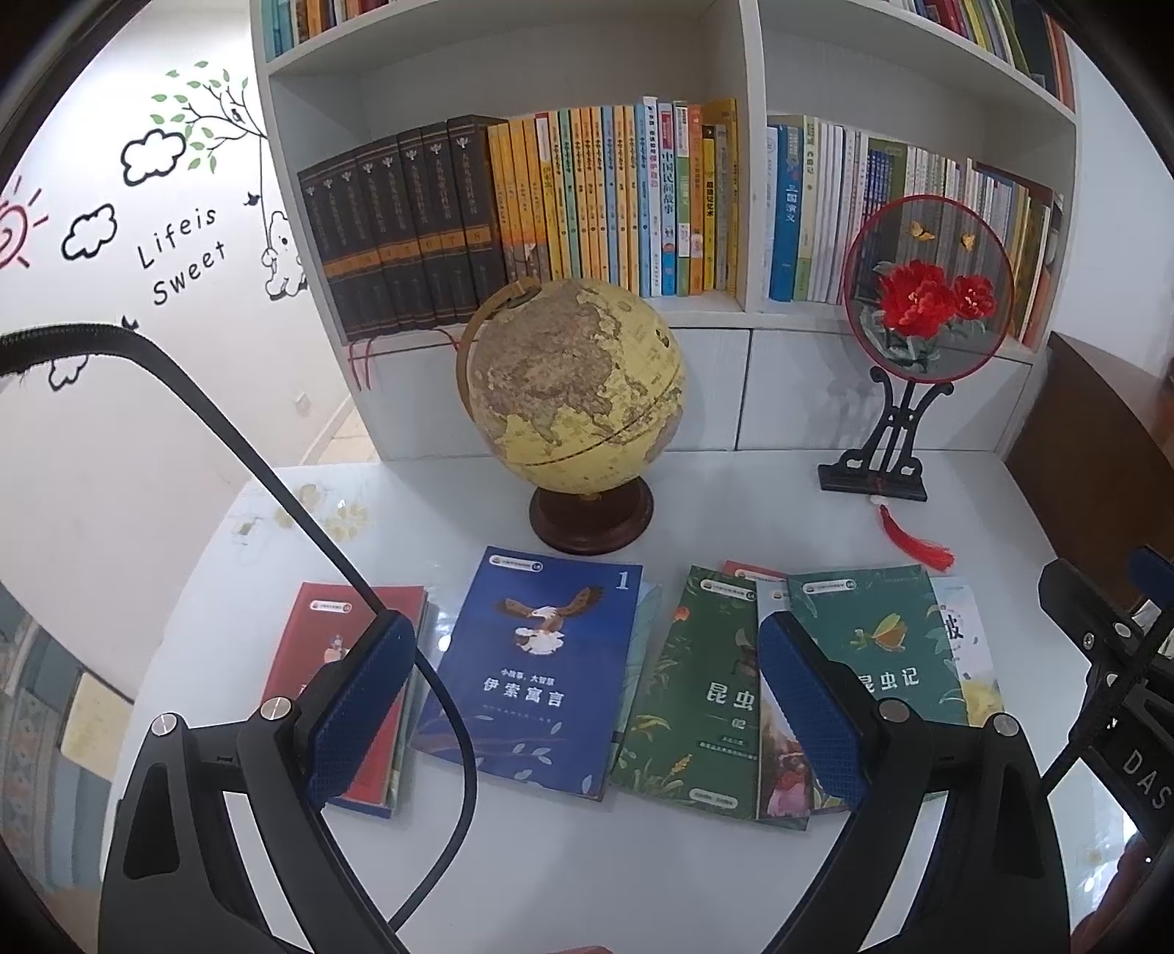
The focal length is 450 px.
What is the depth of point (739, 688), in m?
0.337
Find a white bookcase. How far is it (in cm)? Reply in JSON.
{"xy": [776, 376], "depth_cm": 48.8}
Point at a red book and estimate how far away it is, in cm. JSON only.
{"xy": [328, 621], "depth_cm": 40.7}
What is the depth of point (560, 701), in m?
0.347
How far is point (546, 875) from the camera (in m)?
0.248
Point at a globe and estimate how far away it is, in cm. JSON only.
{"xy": [577, 376], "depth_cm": 30.8}
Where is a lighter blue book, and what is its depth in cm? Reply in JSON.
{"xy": [609, 120], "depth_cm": 33.7}
